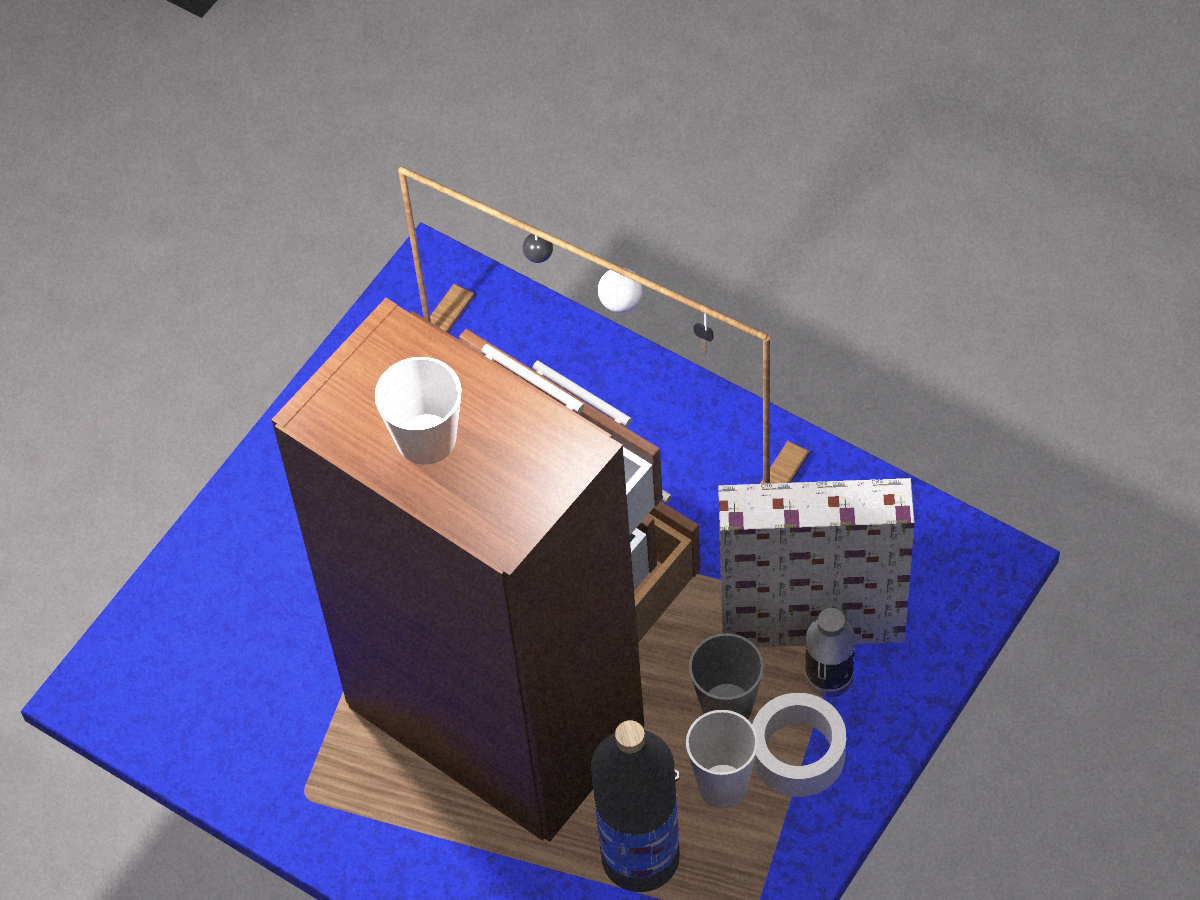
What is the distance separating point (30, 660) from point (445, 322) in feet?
3.451

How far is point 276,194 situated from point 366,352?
6.248 feet

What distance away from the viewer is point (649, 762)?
10.291 feet

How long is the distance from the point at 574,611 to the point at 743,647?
1.313 feet

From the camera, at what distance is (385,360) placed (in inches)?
117.95

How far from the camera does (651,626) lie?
3.371m

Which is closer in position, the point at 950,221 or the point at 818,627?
the point at 818,627

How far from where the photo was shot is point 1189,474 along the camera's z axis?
177.44 inches

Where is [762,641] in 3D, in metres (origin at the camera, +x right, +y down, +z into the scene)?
(0.188, 0.222, 3.492)

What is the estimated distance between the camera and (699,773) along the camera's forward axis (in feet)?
10.904

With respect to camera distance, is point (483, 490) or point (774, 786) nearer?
point (483, 490)

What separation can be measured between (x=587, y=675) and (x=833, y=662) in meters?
0.337

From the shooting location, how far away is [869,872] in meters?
4.198

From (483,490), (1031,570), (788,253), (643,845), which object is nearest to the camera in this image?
(483,490)

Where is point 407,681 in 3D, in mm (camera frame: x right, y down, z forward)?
(-209, 252, 3281)

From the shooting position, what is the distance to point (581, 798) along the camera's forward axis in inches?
133.97

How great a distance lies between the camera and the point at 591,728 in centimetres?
330.3
